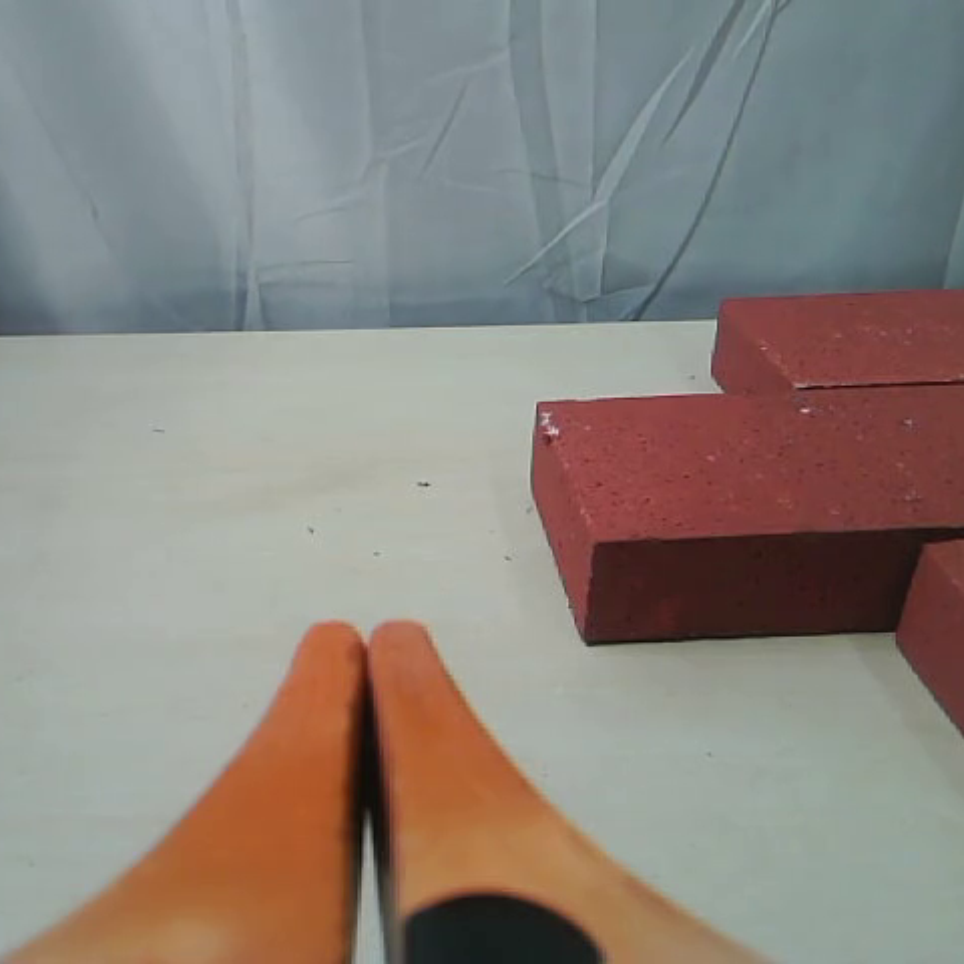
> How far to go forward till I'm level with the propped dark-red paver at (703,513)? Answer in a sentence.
The fingertips would draw even with the propped dark-red paver at (703,513) after a forward move of 10.1 in.
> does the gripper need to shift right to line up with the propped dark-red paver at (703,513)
yes
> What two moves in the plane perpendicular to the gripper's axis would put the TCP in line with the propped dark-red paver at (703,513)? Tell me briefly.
It's 5.4 in right and 3.7 in down.
